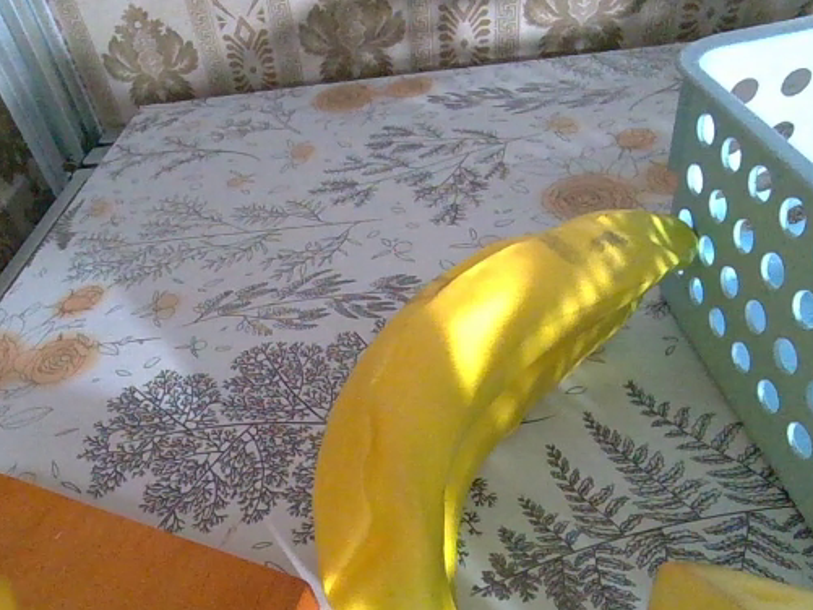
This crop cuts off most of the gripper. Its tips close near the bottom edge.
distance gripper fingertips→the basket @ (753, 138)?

0.152 m

